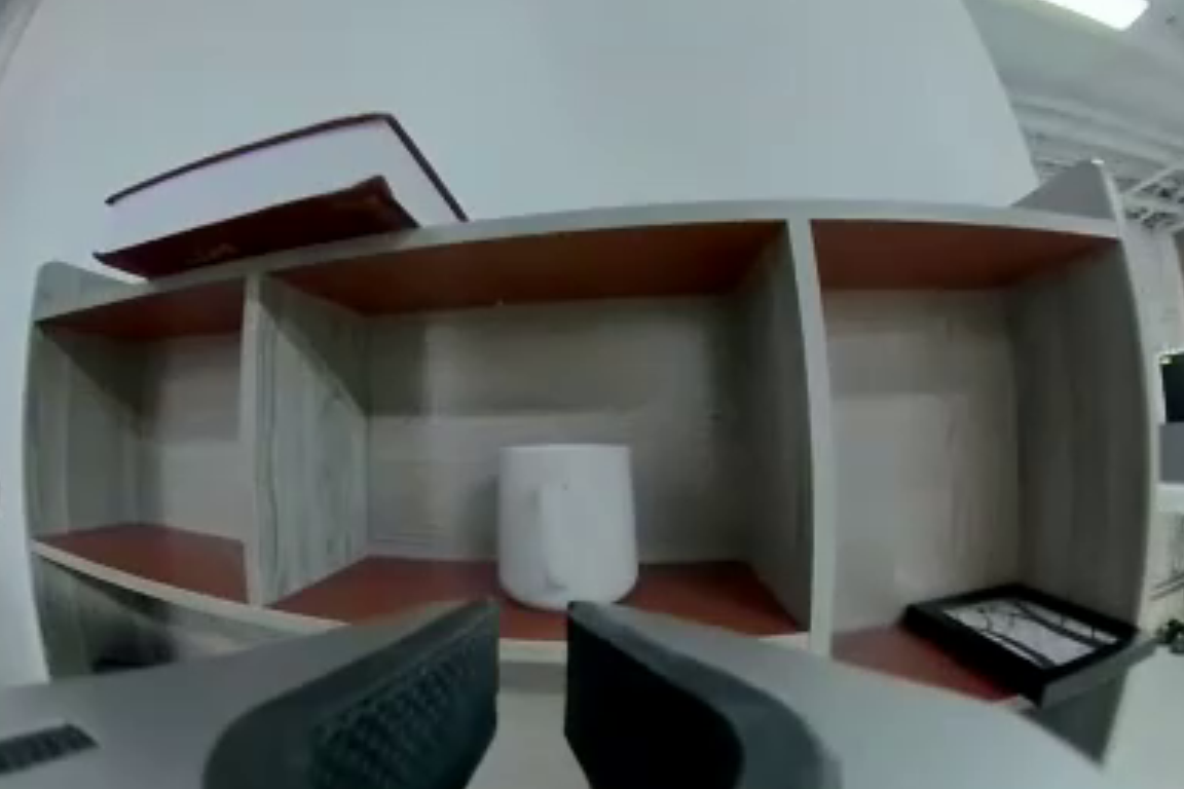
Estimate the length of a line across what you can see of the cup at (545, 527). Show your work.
Physical size ~ 7.7 cm
Edges: (497, 527), (633, 527)
Apparent size = 633 - 497 = 136 px
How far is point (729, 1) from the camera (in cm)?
35.8
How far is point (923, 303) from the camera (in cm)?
30.7
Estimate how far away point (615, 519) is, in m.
0.251
